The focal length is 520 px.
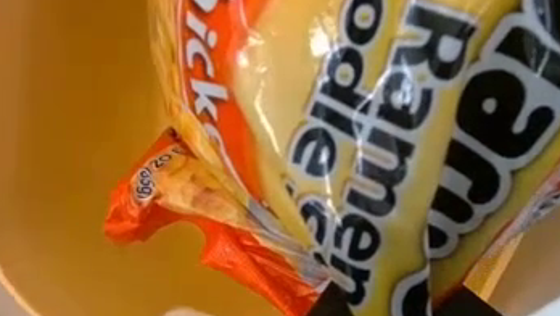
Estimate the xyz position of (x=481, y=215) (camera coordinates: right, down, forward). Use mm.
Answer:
(27, 8, 67)

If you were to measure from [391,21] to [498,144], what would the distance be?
20 millimetres

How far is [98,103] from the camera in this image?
160 millimetres

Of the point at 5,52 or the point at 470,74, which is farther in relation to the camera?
the point at 5,52

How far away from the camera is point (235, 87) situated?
0.266 feet

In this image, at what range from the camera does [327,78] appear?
71mm

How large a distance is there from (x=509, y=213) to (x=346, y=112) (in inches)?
1.01

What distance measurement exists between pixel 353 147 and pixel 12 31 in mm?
97

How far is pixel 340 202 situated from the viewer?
7.2 cm

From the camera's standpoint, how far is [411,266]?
69mm

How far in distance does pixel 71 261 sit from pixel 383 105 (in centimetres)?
12.8

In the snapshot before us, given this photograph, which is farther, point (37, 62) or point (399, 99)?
point (37, 62)

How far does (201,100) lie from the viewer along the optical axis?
8.9cm

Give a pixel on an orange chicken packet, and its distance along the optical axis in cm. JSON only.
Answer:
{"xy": [356, 87], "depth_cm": 6.8}

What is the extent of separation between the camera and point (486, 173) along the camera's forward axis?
0.07m

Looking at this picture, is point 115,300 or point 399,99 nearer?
point 399,99

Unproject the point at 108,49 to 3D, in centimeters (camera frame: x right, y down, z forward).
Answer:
(-4.8, -3.0, 15.5)

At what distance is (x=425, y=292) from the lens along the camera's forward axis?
0.07 metres
